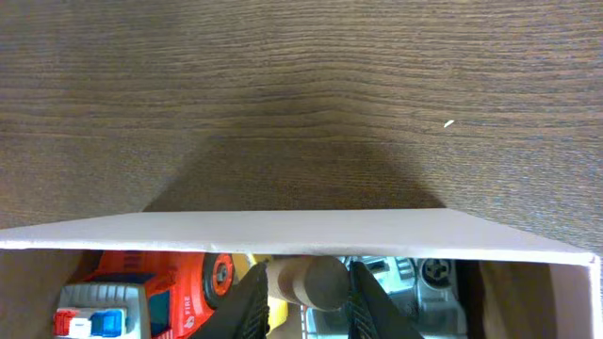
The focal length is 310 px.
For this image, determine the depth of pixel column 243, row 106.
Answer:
It's roughly 0.188m from the lens.
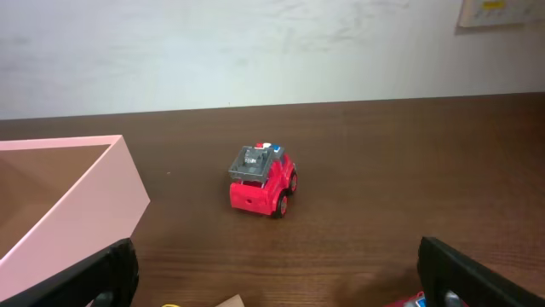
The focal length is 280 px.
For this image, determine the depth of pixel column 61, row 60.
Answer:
It's roughly 0.582m from the lens.
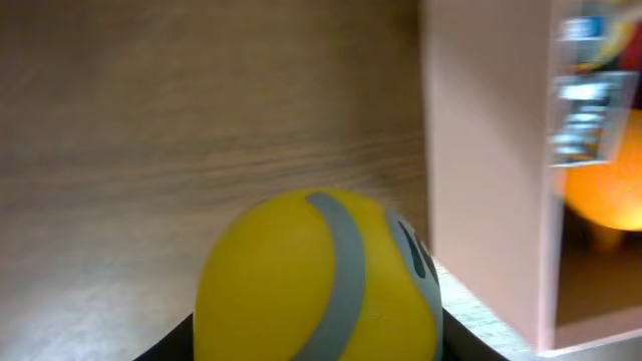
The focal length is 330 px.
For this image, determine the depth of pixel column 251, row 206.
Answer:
It's roughly 0.220m from the lens.
